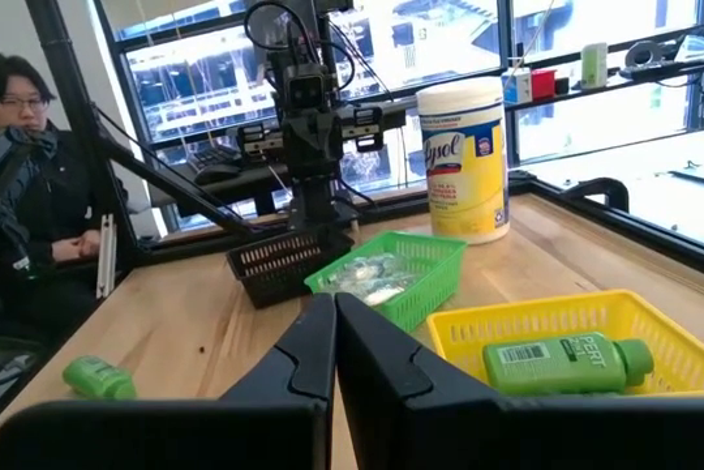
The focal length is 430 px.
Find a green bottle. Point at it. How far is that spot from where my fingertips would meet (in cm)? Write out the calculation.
Where the fingertips would meet: pixel (341, 309), depth ≈ 10.9 cm
Green bottle: pixel (579, 363), depth ≈ 27.1 cm
Forward = object depth − fingertip depth = 27.1 − 10.9 = 16.2 cm
Right of the fingertips ≈ 16.9 cm
Down from the fingertips ≈ 6.3 cm
Straight-line distance = √(forward² + right² + down²) = √(16.2² + 16.9² + 6.3²) = 24.2 cm
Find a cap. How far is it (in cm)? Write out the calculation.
Position in the image: (636, 354)
Edge pixels: (630, 340), (643, 381)
Apparent span = √((643 − 630)² + (381 − 340)²) = 43 px
Actual span ≈ 2.6 cm
Distance = focal length × actual span ÷ apparent span = 430 × 2.6 ÷ 43 = 26.0 cm
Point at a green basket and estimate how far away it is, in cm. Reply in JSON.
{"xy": [402, 242], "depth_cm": 52.4}
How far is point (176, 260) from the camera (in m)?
0.777
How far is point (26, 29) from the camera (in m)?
2.757
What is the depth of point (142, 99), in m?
3.405
